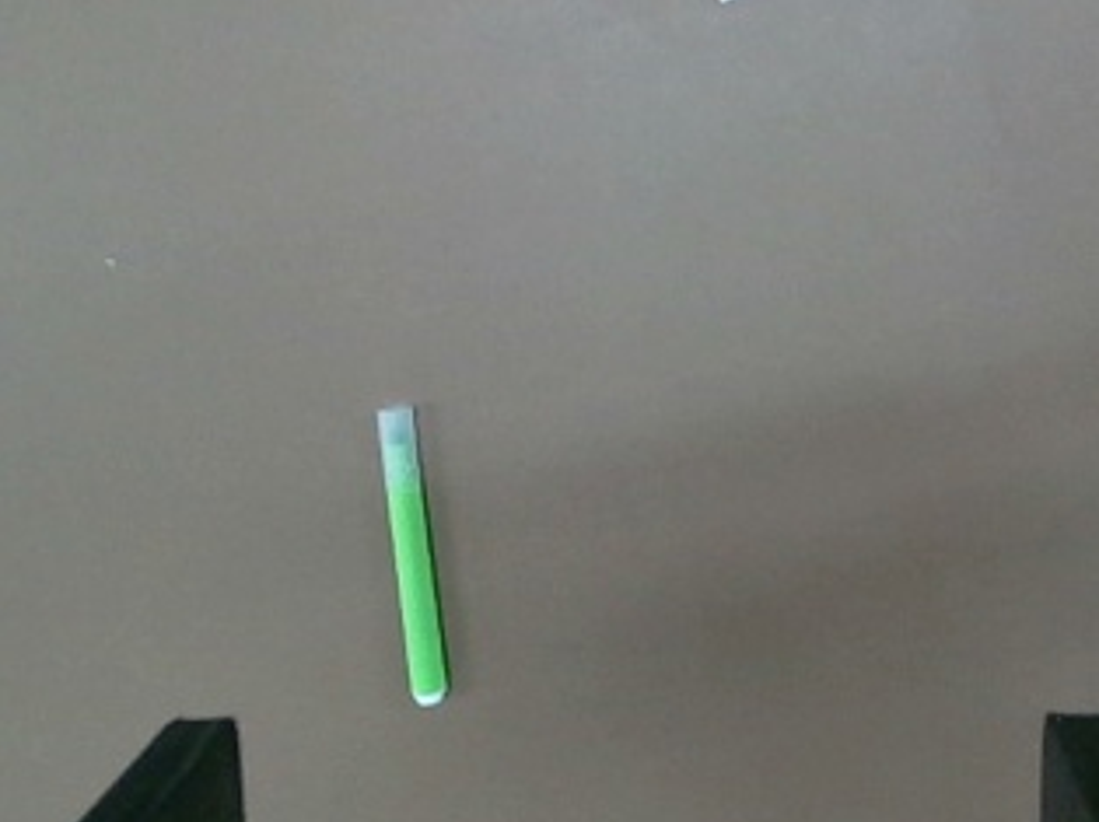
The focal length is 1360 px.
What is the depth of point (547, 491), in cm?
59.1
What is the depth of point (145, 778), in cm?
13.3
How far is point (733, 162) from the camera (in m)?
0.579
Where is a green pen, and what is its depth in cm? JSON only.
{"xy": [397, 424], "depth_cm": 59.0}
